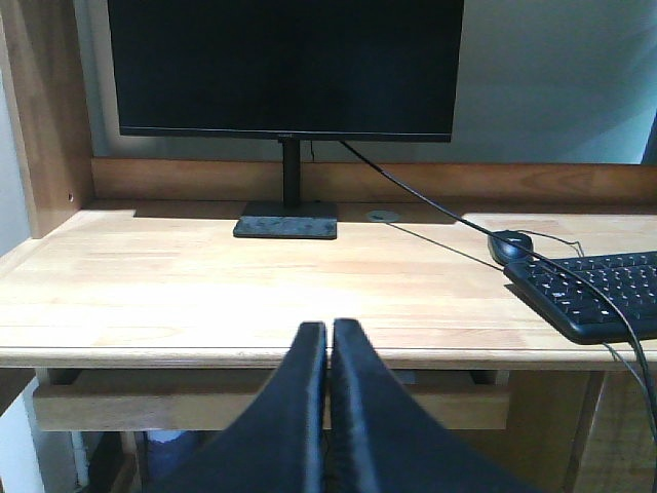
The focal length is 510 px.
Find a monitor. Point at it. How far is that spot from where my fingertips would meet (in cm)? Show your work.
Where the fingertips would meet: at (330, 359), depth ≈ 12.0 cm
Monitor: at (285, 67), depth ≈ 81.1 cm
Ahead = object depth - fingertip depth = 81.1 - 12.0 = 69.1 cm
Right of the fingertips ≈ -7.0 cm
Down from the fingertips ≈ -29.2 cm
Total distance = √(ahead² + right² + down²) = √(69.1² + (-7.0)² + (-29.2)²) = 75.3 cm
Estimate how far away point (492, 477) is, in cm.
6.1
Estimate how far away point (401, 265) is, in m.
0.747
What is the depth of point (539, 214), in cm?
98.2
